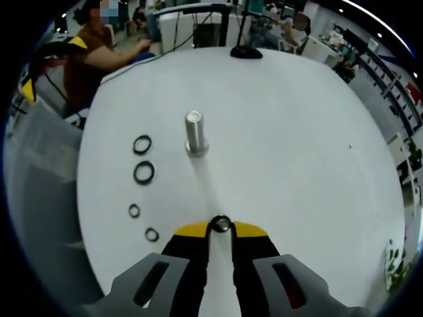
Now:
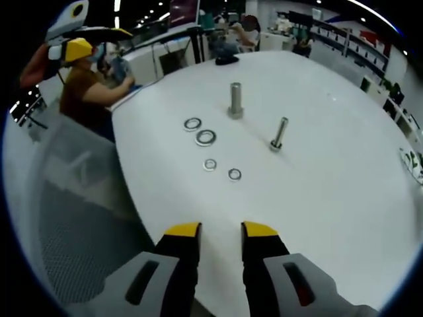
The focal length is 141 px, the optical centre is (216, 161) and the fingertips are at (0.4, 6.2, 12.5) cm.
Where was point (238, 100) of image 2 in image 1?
[199, 137]
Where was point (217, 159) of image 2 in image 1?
[143, 208]
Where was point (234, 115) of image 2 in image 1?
[192, 153]
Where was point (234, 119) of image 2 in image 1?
[190, 157]
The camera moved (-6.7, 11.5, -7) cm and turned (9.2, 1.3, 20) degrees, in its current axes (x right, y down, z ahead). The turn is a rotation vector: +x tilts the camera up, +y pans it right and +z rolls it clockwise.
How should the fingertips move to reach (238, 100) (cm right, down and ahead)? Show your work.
Match in image 1: (199, 137)
Lens distortion: too large to triangulate
Estimated depth ≈ 22.9 cm
Right of the camera ≈ 4.0 cm
Down from the camera ≈ -10.9 cm
From the fingertips = (right, down, depth) - fingertips = (4.0, -10.9, 22.9) - (0.4, 6.2, 12.5) = (3.6, -17.1, 10.4) cm
If I closed now, would that point be between the fingertips? no
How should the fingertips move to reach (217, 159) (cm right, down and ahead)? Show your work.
Match in image 1: (143, 208)
Lens distortion: too large to triangulate
Estimated depth ≈ 20.7 cm
Right of the camera = (x - centre x) × depth / focal length = (217 - 216) × 20.7 / 141 = 0.1 cm
Down from the camera = (y - centre y) × depth / focal length = (159 - 161) × 20.7 / 141 = -0.3 cm
From the fingertips = (right, down, depth) - fingertips = (0.1, -0.3, 20.7) - (0.4, 6.2, 12.5) = (-0.3, -6.5, 8.2) cm
If I closed now, would that point be between the fingertips? no
